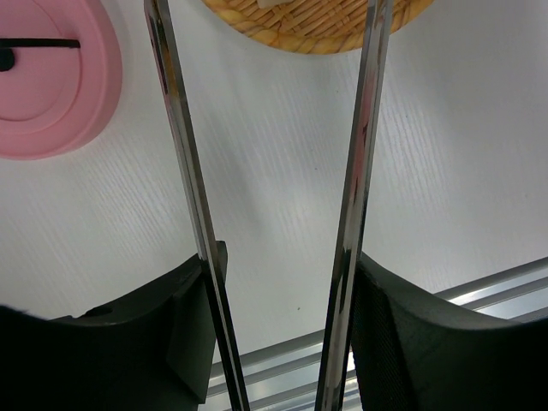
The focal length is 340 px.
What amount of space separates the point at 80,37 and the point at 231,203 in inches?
5.28

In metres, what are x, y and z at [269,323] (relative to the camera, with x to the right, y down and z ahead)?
(-0.008, 0.097, 0.276)

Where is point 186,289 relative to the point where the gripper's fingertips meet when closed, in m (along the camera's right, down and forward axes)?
(-0.026, 0.004, -0.057)

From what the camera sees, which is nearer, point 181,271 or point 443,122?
point 181,271

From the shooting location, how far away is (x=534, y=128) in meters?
0.230

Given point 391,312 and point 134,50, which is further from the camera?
point 134,50

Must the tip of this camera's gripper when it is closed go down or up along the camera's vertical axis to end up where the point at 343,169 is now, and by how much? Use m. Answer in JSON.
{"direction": "up", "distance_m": 0.045}

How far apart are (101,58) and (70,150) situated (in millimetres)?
64

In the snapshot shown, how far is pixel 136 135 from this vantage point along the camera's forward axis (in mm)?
224

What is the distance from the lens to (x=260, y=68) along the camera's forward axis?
0.213 m

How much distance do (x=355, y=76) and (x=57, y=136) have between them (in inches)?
7.55

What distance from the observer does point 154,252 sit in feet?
0.828

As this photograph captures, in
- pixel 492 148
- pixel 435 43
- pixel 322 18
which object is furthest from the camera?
pixel 492 148

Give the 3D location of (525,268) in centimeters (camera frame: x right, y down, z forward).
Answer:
(19.9, 5.0, 26.6)

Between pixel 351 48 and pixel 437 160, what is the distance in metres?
0.102

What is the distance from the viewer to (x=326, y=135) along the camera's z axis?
0.747 feet

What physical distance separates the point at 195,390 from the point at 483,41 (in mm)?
250

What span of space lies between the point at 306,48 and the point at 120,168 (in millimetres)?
147

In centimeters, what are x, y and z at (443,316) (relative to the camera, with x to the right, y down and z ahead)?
(3.5, 2.3, 7.1)

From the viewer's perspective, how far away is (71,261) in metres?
0.253

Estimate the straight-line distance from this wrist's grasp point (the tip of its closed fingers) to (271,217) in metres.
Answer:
0.097

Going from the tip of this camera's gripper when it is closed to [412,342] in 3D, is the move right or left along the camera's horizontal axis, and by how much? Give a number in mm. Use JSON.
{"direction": "right", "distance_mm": 25}

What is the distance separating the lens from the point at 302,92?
0.218 meters

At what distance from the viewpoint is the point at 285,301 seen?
0.270 meters

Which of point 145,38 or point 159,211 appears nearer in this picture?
point 145,38

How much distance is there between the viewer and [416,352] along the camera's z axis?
0.063 metres

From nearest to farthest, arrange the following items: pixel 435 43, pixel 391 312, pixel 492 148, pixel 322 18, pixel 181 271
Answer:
pixel 391 312
pixel 181 271
pixel 322 18
pixel 435 43
pixel 492 148
